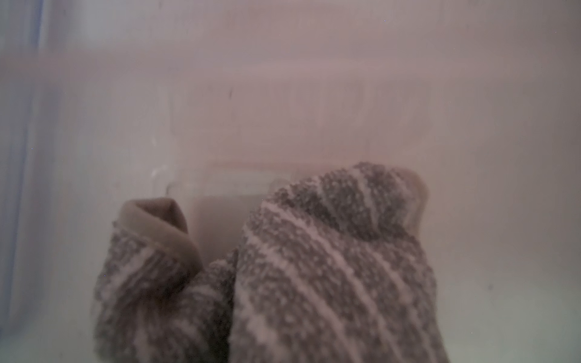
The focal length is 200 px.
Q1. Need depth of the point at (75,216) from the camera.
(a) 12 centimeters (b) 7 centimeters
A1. a

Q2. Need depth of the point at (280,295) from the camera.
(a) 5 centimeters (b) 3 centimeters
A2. a

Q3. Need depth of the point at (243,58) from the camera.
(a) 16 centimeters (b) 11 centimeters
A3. b

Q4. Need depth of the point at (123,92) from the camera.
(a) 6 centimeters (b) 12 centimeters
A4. b

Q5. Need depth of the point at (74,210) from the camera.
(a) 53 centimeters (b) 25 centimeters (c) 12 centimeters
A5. c

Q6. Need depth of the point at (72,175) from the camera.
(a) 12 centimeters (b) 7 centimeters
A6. a

